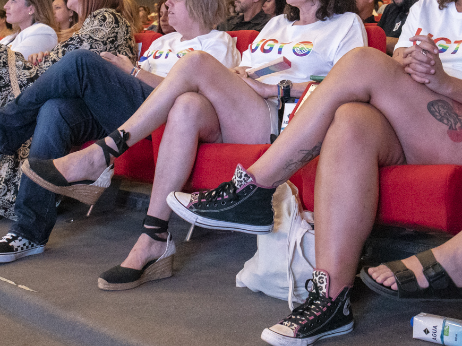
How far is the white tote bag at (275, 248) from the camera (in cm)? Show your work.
Edges: (288, 181), (239, 287)
Real span ≈ 29.5 cm
Apparent span = √((288 − 239)² + (287 − 181)²) = 117 px
Focal length ≈ 660 px
Depth = focal length × real span ÷ apparent span = 660 × 29.5 ÷ 117 = 166.4 cm
